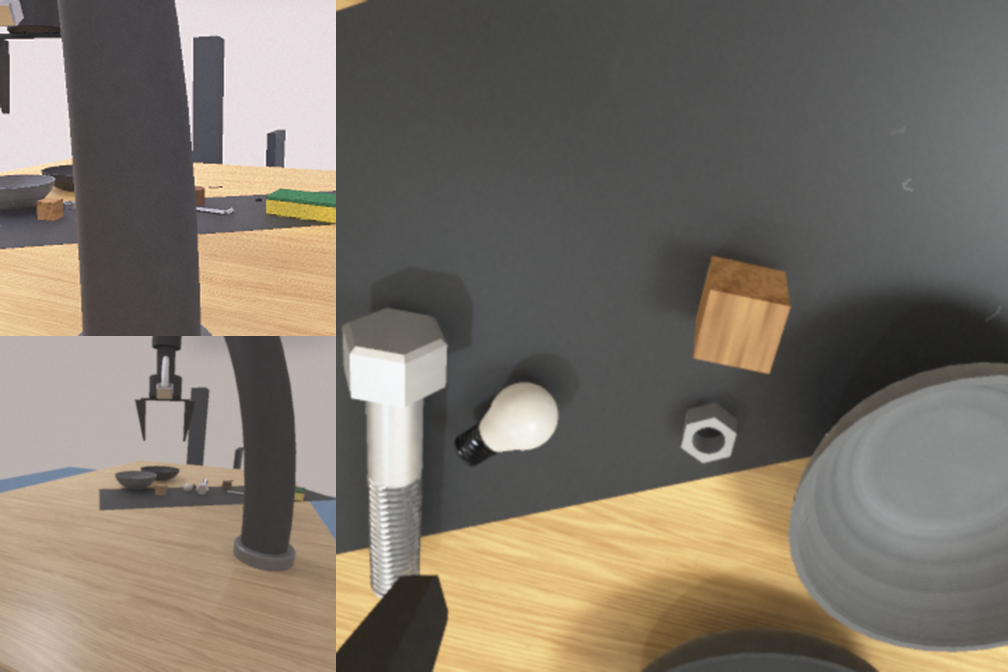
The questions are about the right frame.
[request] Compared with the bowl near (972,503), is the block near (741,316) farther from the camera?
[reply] No.
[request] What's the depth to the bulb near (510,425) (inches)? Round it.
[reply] 11
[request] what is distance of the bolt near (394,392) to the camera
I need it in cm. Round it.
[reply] 27
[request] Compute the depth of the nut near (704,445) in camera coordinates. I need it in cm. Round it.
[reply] 30
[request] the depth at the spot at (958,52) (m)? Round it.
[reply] 0.23
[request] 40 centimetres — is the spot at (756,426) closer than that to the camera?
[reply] Yes.
